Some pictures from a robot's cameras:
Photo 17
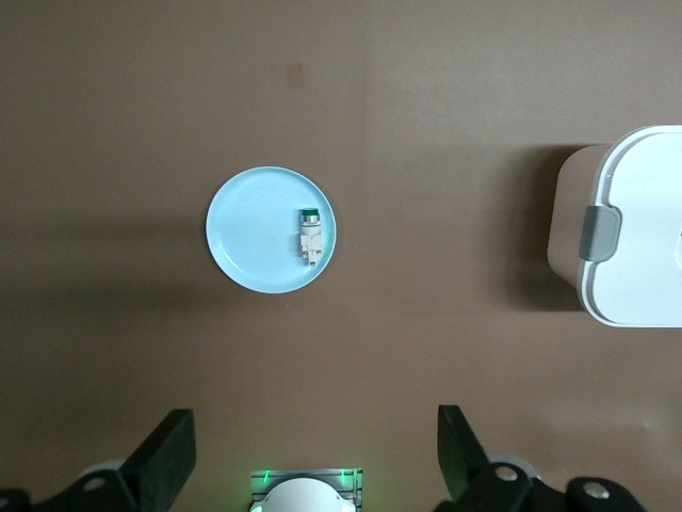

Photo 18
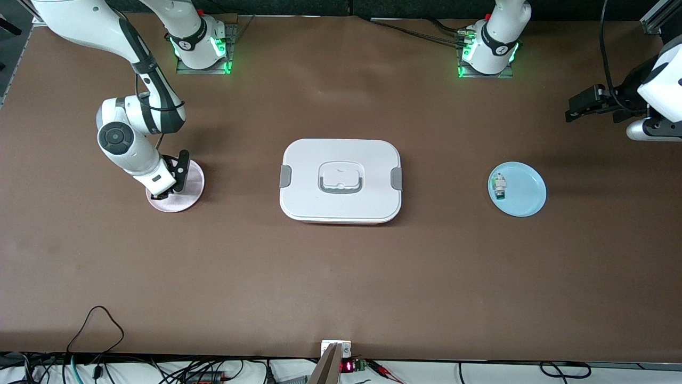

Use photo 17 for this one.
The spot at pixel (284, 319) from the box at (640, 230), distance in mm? 483mm.
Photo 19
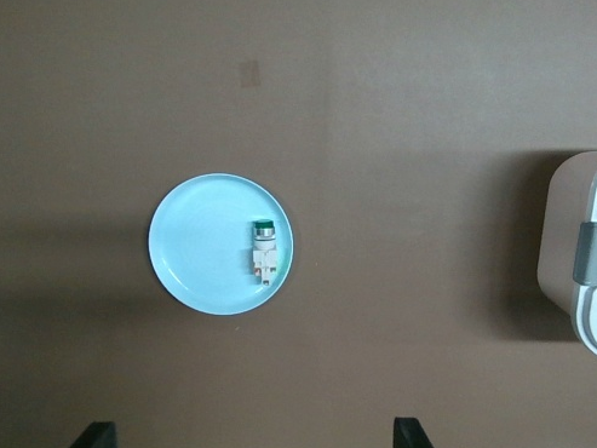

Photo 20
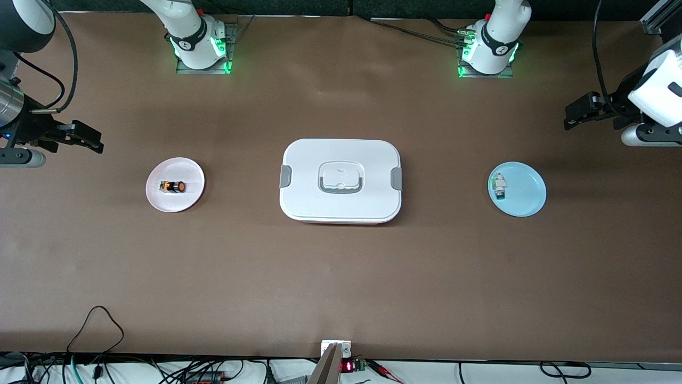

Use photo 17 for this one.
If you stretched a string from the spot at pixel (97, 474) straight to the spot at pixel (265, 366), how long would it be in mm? 575mm.
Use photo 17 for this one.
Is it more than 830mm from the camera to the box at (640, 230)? No.
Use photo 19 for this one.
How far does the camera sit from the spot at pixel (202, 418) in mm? 654mm.
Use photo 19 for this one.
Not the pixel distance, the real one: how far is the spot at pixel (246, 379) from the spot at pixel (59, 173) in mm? 369mm.
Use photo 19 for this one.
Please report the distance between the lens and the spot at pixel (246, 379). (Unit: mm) 645mm.
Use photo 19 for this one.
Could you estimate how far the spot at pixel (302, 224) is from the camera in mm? 610mm.
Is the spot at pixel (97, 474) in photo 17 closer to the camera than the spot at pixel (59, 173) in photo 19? Yes.
